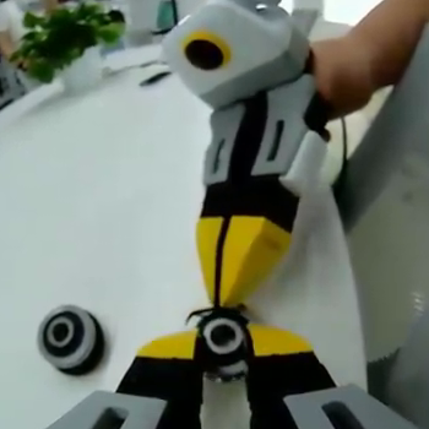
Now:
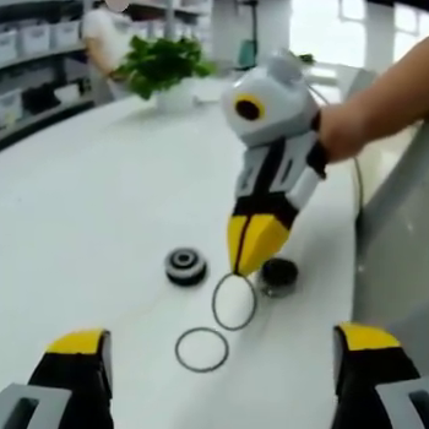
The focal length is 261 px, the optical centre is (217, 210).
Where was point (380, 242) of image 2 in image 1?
[380, 222]
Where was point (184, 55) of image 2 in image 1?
[84, 21]
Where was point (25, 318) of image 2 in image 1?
out of view
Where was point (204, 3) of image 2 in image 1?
out of view
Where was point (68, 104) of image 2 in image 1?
out of view
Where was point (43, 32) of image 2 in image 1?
out of view
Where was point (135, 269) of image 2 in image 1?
[16, 344]
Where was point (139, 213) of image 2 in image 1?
[20, 243]
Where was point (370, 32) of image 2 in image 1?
out of view
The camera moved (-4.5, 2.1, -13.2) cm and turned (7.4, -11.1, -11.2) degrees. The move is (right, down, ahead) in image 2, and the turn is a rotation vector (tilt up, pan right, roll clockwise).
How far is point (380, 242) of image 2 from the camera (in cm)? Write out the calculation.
In image 1: (380, 222)
Lens distortion: too large to triangulate
Estimated depth ≈ 28.8 cm
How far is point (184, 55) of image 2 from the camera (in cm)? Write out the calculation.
In image 1: (84, 21)
Lens distortion: too large to triangulate
Estimated depth ≈ 76.0 cm
